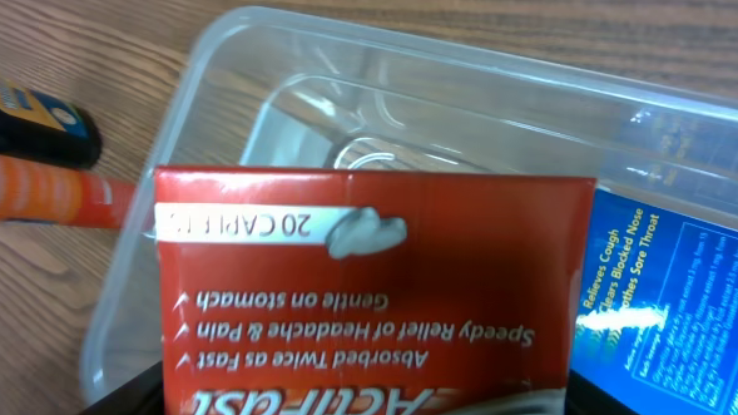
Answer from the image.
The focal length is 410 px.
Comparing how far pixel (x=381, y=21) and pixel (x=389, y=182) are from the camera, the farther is pixel (x=381, y=21).
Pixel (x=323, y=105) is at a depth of 22.4 cm.
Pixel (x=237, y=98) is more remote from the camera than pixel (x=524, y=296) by 17.5 cm.
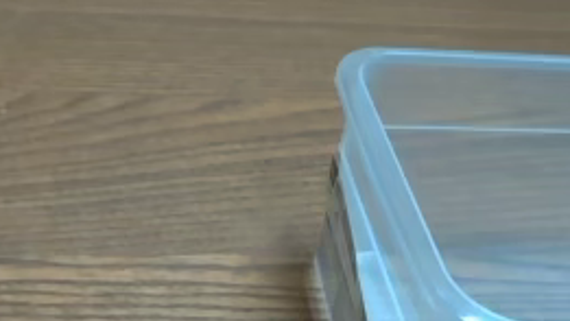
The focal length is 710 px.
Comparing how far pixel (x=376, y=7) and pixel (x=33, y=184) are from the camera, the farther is pixel (x=376, y=7).
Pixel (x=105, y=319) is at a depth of 27.3 cm.
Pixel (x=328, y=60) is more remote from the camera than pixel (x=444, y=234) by 11.6 cm.
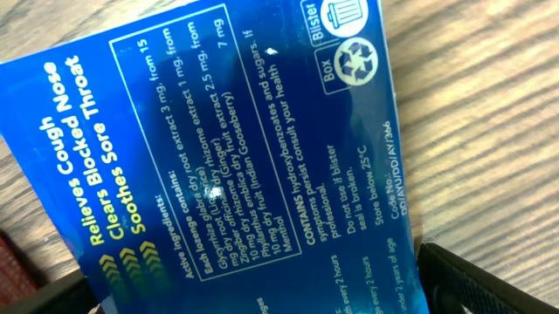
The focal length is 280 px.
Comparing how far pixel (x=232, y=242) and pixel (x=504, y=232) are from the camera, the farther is pixel (x=504, y=232).
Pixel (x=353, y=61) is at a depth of 6.2 cm.
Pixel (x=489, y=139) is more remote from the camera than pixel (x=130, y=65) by 3.1 cm.
